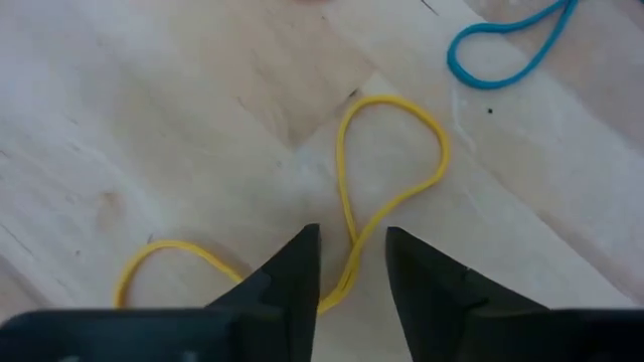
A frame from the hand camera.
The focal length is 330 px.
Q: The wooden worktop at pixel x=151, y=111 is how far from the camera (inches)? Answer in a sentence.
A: The wooden worktop at pixel x=151, y=111 has a depth from the camera of 4.3 inches.
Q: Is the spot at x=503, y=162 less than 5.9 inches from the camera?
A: yep
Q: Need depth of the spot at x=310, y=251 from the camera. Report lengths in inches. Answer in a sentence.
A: The estimated depth of the spot at x=310, y=251 from the camera is 3.3 inches.
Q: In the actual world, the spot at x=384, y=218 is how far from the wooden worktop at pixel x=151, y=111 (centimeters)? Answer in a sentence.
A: Measured point to point, the spot at x=384, y=218 and the wooden worktop at pixel x=151, y=111 are 8.8 centimeters apart.
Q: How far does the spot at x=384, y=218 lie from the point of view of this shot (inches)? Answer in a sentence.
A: The spot at x=384, y=218 has a depth from the camera of 4.4 inches.
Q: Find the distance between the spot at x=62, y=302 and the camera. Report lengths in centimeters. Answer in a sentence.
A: From where the picture was taken, the spot at x=62, y=302 is about 10.1 centimeters away.
